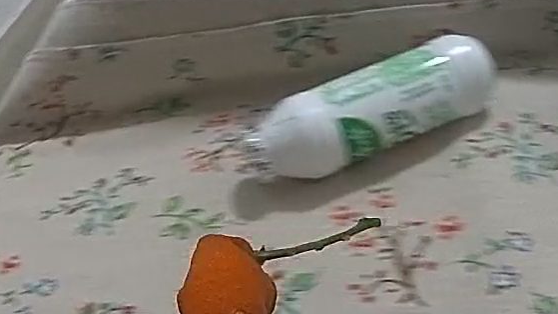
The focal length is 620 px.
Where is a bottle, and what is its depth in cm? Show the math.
Pixel: (333, 125)
Opposite edges: (356, 71), (387, 147)
Size in pixels = sqrt((387 - 356)^2 + (147 - 71)^2) = 82 px
Physical size ≈ 3.5 cm
Depth = focal length * physical size / size in pixels = 620 * 3.5 / 82 = 26.5 cm
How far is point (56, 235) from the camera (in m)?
0.29
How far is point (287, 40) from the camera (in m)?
0.30
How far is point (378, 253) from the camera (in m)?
0.23
